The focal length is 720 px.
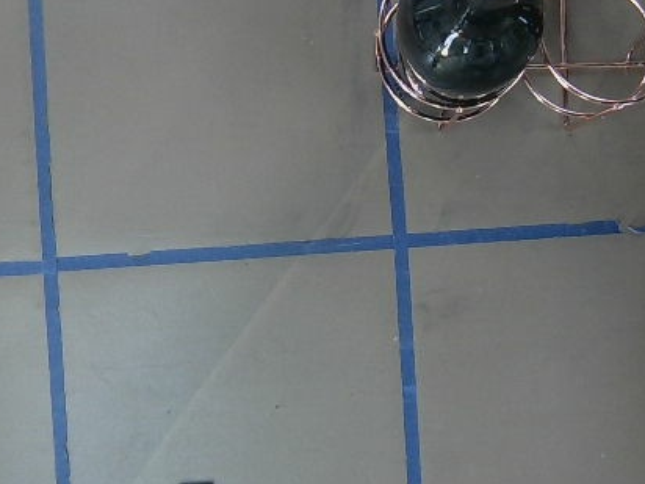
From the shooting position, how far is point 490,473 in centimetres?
50.2

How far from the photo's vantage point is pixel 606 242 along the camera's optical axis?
0.490 m

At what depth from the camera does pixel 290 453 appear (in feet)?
1.683

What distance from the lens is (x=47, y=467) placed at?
1.727ft

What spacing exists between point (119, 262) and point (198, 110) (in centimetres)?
11.9

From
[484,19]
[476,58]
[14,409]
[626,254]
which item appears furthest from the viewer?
[14,409]

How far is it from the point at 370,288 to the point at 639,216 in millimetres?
195

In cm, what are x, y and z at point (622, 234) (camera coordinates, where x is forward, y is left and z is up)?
(48.9, -20.9, 0.5)

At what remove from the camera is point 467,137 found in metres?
0.495

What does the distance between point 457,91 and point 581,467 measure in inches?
11.67

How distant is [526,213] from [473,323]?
85 millimetres

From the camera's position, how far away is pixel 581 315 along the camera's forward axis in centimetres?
49.3

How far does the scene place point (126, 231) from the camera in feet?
1.694

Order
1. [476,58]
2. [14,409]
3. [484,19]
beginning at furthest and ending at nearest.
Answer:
[14,409] → [476,58] → [484,19]

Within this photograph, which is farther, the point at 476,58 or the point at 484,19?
the point at 476,58

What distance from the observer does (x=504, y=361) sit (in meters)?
0.499

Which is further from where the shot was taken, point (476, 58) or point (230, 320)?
point (230, 320)

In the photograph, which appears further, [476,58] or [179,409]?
[179,409]

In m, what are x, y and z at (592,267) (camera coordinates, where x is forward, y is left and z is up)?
(0.492, -0.188, -0.018)

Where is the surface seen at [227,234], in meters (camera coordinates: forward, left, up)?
(0.511, 0.065, 0.006)

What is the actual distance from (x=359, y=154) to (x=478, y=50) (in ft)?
0.615

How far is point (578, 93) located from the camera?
455 millimetres

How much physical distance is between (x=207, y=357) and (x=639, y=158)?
0.332 meters
